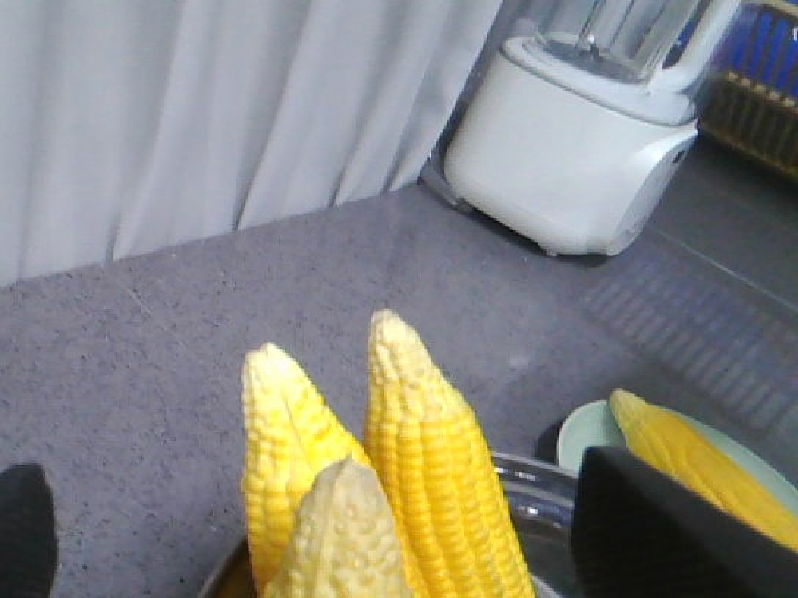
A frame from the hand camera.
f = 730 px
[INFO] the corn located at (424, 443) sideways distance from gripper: Right: 1.4in
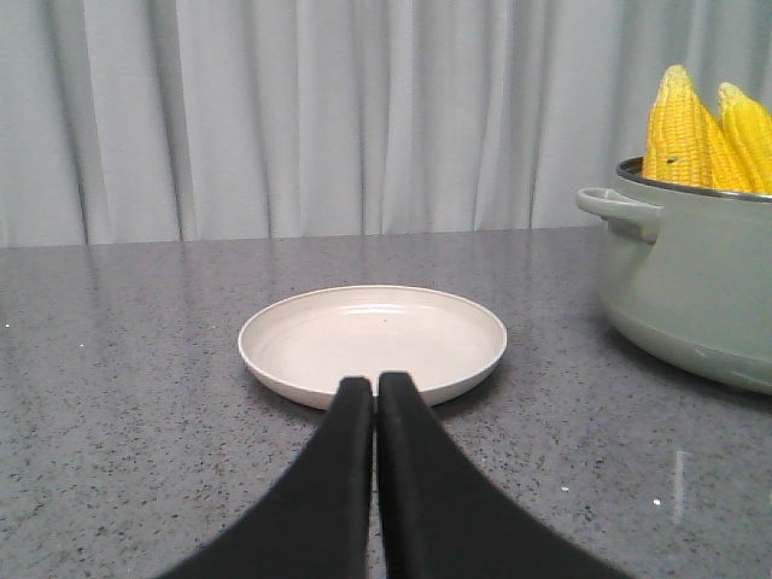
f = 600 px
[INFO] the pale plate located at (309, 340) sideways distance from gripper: Left: 1.7in
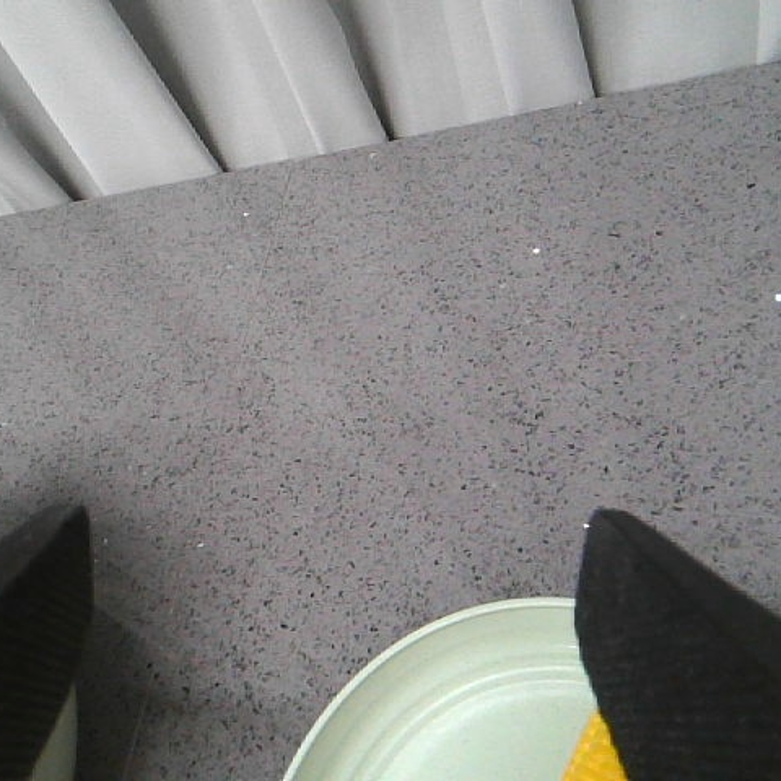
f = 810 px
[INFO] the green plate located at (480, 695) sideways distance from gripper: Right: 2.0in
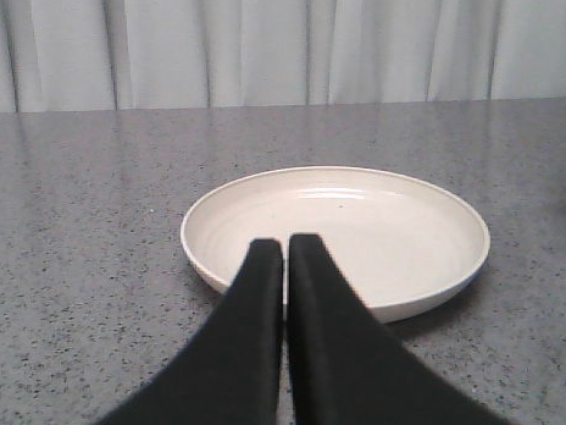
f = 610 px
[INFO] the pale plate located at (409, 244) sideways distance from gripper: Right: 3.5in
